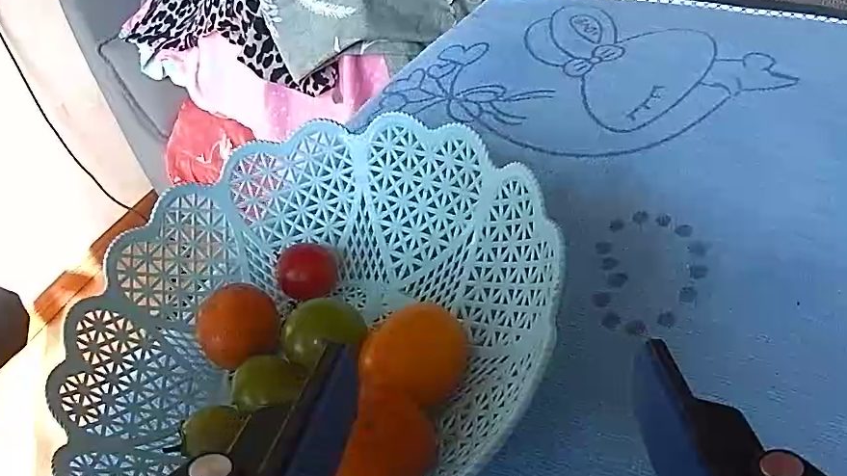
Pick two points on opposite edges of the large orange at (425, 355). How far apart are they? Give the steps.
True size ≈ 3.6 cm
Opposite edges: (371, 331), (463, 372)
Size in pixels = √((463 − 371)² + (372 − 331)²) = 101 px
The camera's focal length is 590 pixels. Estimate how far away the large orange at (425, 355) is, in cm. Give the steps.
Depth = focal length × true size ÷ size in pixels = 590 × 3.6 ÷ 101 = 21.0 cm
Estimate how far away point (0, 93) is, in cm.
115.9
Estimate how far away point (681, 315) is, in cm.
22.7
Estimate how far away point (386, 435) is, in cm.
16.9
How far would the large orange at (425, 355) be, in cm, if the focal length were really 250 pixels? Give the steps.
Depth = focal length × true size ÷ size in pixels = 250 × 3.6 ÷ 101 = 8.9 cm
